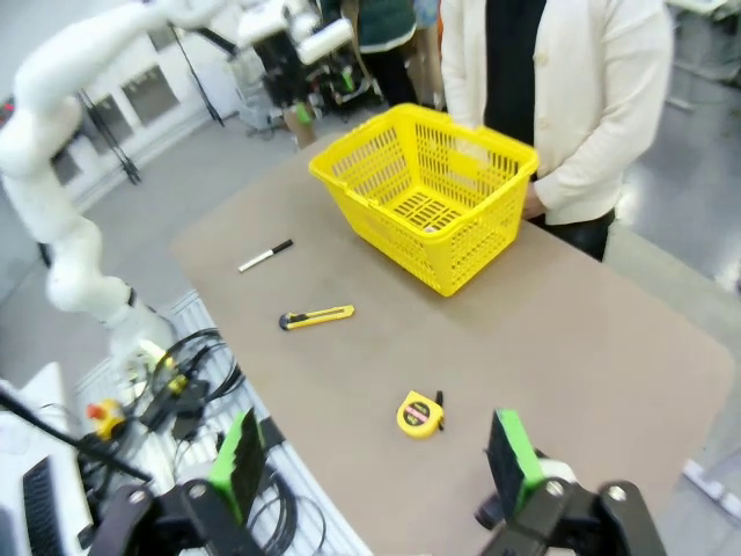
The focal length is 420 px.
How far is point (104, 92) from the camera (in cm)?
318.2
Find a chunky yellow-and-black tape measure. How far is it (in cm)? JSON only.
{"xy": [419, 415], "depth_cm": 57.4}
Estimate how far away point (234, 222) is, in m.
1.041
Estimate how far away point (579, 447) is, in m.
0.499
